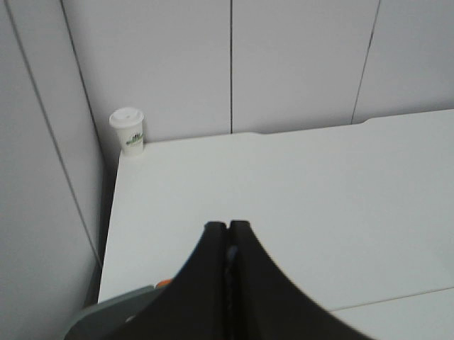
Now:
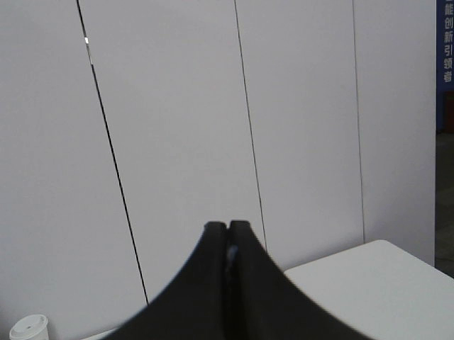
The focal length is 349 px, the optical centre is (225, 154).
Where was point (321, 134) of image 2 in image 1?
out of view
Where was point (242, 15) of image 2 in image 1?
out of view
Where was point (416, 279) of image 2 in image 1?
out of view
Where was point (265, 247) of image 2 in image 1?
[356, 90]
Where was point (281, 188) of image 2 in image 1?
[397, 26]
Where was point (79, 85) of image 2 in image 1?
out of view
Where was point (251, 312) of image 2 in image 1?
on the gripper
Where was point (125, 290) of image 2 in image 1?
[212, 104]
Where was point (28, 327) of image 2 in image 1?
[127, 116]
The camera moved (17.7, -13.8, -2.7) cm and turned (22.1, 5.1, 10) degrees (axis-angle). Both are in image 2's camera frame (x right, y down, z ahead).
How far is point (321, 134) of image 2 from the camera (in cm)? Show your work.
In image 1: out of view, so can't triangulate
Estimated depth: about 117.0 cm
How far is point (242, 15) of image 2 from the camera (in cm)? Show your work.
In image 1: out of view, so can't triangulate
Estimated depth: about 99.4 cm
